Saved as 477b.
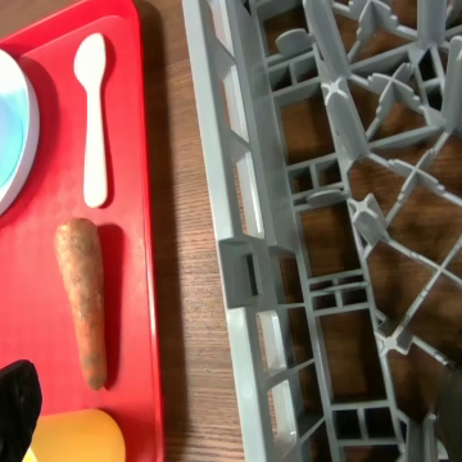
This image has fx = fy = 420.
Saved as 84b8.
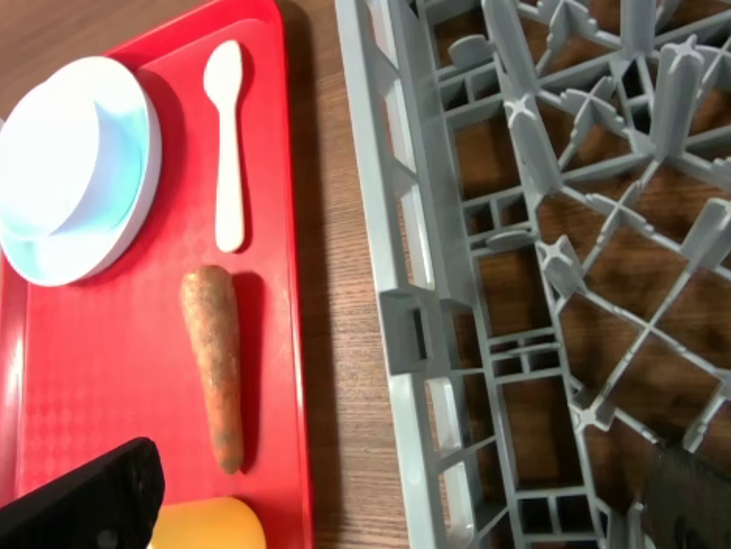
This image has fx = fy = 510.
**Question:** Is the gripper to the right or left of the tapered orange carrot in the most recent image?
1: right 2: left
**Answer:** 1

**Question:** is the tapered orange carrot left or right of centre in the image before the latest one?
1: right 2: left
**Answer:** 2

